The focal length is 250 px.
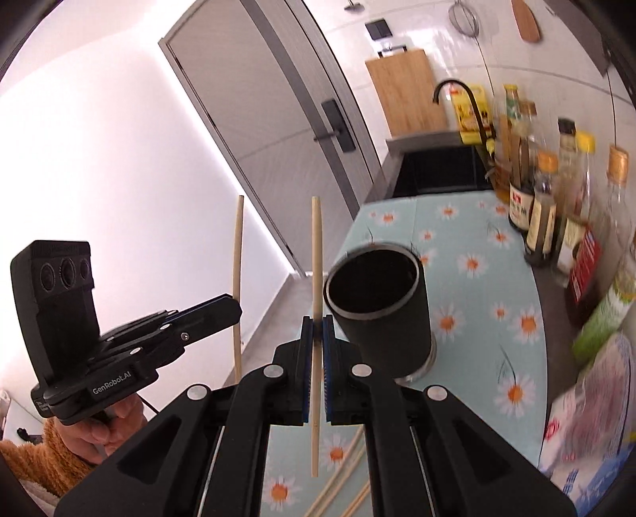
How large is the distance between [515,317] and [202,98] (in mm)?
1713

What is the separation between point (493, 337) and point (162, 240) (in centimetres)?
143.5

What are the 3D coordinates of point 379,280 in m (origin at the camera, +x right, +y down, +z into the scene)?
(0.079, 0.020, 0.292)

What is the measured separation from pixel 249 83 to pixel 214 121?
0.375 metres

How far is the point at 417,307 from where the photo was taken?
219mm

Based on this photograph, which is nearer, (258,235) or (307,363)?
(307,363)

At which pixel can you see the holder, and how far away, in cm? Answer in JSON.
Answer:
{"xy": [381, 313], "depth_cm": 20.7}

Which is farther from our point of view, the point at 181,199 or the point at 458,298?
the point at 181,199

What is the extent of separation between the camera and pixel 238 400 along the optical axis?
0.063 meters

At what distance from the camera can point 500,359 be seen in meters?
0.243

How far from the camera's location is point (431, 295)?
1.239ft

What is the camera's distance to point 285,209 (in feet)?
5.180

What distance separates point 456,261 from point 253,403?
0.442 metres

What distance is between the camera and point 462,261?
39.5 cm

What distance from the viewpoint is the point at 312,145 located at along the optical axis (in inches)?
45.84

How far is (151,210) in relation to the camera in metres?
1.091

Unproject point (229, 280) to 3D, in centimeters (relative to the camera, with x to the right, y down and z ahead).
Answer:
(-57.0, 10.9, 154.4)

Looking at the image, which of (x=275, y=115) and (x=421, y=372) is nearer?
(x=421, y=372)
